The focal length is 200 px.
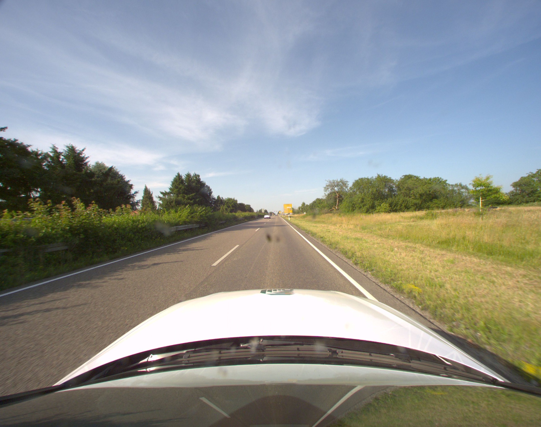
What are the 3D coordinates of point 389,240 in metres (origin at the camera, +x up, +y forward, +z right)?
(-1.44, 10.61, 6.07)

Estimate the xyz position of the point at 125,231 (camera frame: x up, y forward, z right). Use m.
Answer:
(-0.82, 8.75, -6.43)

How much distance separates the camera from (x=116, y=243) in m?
8.14

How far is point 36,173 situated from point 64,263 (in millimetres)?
27841

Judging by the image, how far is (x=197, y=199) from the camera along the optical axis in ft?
193

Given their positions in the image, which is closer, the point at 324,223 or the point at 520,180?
the point at 324,223

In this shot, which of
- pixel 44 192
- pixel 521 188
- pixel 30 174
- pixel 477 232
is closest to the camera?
pixel 477 232

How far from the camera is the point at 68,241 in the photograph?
646 cm

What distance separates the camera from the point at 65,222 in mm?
6951

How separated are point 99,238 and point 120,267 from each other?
7.52 ft

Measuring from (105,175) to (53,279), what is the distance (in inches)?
1336

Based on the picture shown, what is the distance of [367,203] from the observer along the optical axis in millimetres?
39926

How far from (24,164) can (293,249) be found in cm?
2921

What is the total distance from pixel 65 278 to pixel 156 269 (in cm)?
204

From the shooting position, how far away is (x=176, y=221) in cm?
1334

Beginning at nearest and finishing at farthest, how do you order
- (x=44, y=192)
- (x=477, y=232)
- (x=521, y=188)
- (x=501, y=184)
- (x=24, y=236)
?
1. (x=24, y=236)
2. (x=477, y=232)
3. (x=501, y=184)
4. (x=44, y=192)
5. (x=521, y=188)

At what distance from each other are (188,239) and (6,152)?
2230 centimetres

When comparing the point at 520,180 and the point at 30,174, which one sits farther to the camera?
the point at 520,180

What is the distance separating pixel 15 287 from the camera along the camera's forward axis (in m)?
4.50

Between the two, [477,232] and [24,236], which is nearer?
[24,236]

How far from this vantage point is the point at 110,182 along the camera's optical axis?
113 ft

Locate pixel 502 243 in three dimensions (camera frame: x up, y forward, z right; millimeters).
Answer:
(-998, 6682, 7523)

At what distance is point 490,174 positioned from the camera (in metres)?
16.2
